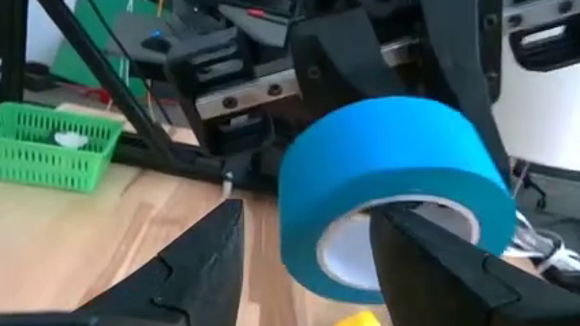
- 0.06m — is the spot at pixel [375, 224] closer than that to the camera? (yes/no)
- no
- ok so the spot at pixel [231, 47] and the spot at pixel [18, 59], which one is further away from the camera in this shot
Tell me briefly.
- The spot at pixel [18, 59].
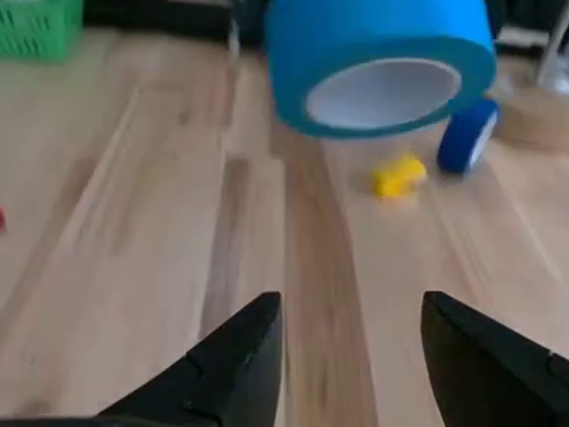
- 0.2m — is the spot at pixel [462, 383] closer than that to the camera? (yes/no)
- yes
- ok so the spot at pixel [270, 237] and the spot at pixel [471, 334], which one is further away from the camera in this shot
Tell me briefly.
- The spot at pixel [270, 237].
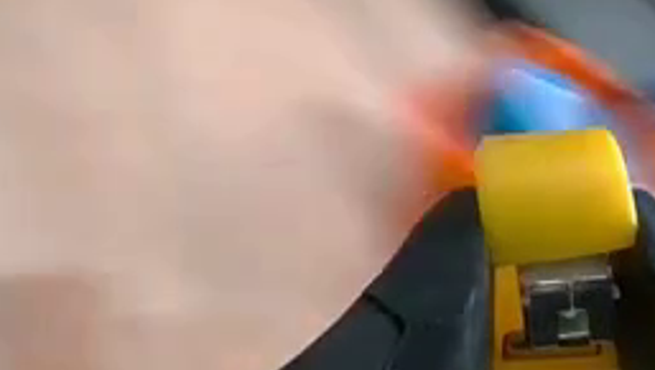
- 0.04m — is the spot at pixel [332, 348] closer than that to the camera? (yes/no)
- no
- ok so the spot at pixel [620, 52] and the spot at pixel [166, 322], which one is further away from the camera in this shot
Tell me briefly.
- The spot at pixel [620, 52].
